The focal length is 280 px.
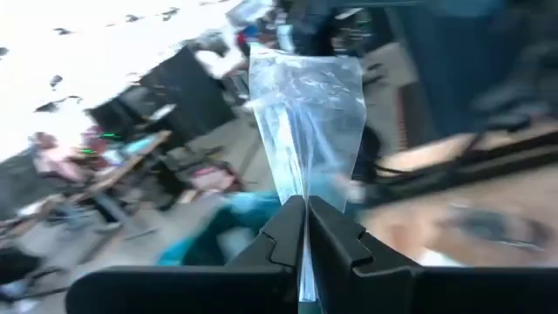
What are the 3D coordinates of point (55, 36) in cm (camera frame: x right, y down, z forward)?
(-290.8, -158.5, 359.7)

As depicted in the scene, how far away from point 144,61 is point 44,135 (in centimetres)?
159.7

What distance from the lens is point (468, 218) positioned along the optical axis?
475 mm

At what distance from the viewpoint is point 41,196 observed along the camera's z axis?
377.6cm

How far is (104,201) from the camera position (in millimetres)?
3523

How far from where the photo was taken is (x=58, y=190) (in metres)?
3.687

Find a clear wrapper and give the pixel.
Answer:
(307, 113)

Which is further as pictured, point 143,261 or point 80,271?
point 80,271

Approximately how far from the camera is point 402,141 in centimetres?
217.7

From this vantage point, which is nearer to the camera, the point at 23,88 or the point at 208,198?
the point at 208,198

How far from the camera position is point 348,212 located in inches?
25.64

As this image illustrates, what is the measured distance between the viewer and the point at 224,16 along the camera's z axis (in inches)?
169.21

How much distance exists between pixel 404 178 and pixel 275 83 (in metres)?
0.563

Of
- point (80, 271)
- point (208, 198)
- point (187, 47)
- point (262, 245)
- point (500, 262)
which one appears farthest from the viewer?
point (187, 47)

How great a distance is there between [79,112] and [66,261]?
210.5 cm

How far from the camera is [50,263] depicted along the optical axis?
12.895 ft

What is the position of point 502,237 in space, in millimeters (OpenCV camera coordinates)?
(322, 114, 405)

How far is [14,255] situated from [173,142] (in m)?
2.345
